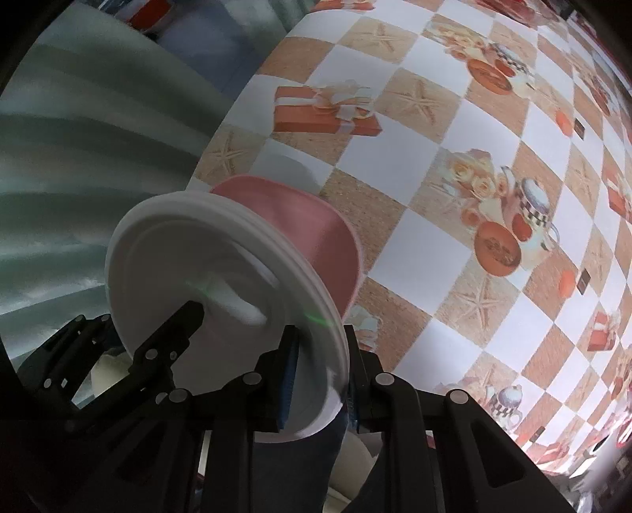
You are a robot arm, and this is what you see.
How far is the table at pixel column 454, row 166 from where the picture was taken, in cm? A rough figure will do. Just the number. 16
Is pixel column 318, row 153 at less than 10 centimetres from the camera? no
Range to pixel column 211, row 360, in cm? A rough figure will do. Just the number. 15
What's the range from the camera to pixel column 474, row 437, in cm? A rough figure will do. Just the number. 5
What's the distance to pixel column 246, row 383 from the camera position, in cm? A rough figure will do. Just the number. 7
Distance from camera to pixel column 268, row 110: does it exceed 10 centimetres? yes
